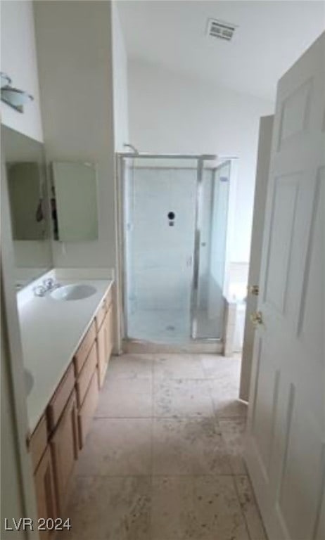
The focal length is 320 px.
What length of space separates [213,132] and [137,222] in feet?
4.79

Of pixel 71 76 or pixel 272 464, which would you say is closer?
pixel 272 464

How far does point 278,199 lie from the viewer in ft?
4.79

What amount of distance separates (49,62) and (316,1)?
195 centimetres

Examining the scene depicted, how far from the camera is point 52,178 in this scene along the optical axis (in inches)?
111

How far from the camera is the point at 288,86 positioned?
1.38 m

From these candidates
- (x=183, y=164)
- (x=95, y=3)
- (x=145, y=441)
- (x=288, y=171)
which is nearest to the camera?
(x=288, y=171)

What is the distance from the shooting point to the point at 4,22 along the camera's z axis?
1.99 meters

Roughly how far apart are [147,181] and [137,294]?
1.32m

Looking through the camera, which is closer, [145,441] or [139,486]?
[139,486]

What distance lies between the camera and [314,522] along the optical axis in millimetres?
1037

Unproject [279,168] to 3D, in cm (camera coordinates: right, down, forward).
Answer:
(54, -47, 147)

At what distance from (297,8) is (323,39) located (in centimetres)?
135

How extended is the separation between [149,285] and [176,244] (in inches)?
24.1

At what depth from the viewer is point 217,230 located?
344 cm

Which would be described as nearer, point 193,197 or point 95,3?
point 95,3

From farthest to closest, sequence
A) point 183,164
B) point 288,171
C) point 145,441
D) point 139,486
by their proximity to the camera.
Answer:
point 183,164 → point 145,441 → point 139,486 → point 288,171

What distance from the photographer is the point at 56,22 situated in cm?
250

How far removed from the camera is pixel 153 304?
3.96m

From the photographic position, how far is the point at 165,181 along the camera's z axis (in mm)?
3664

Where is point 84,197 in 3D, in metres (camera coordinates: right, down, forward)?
(-0.70, -0.65, 2.84)

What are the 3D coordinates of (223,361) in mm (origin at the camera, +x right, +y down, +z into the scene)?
(600, 898, 3152)

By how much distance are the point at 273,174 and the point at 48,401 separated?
1.42 meters
